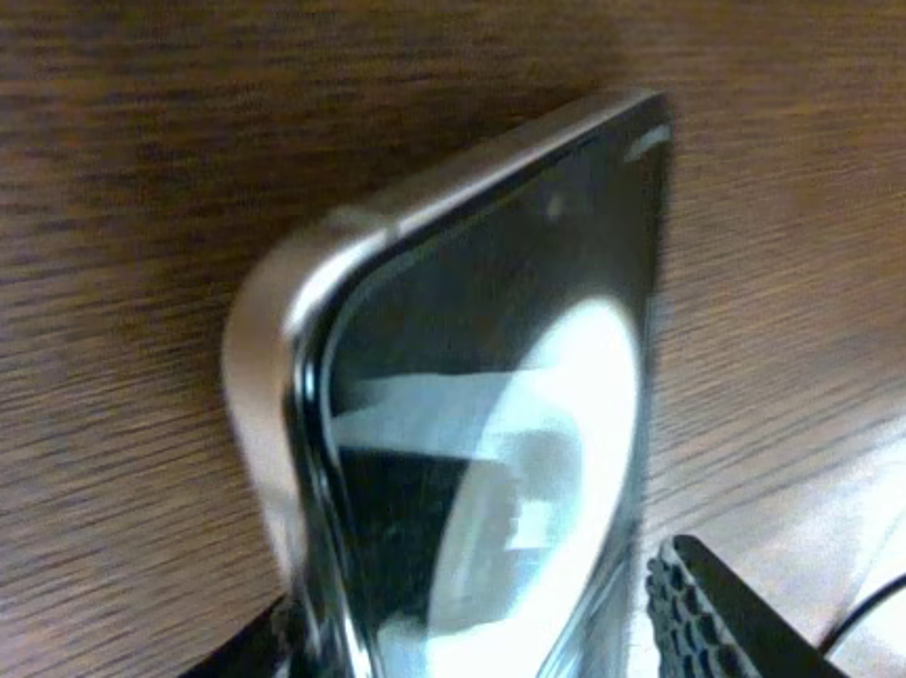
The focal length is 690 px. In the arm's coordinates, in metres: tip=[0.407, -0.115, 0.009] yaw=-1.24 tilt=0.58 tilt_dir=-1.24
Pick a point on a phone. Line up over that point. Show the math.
Phone: pixel (439, 346)
Where the gripper would land: (514, 544)
Gap right in the image ≈ -0.011 m
Gap up in the image ≈ 0.038 m
Image right, in the arm's axes = (cos(yaw), sin(yaw)) = (cos(-1.24), sin(-1.24)) = (0.325, -0.946)
Image up, in the arm's axes = (-sin(yaw), cos(yaw)) = (0.946, 0.325)
Move = gap right * image right + gap up * image up = -0.011 * (0.325, -0.946) + 0.038 * (0.946, 0.325) = (0.032, 0.023) m
New position = tip + move = (0.407, -0.115) + (0.032, 0.023) = (0.439, -0.092) m
Distance to move = sqrt(0.032^2 + 0.023^2) = 0.039 m
Lined up before moving (within 0.02 m)? 0.039 >= 0.02, so no
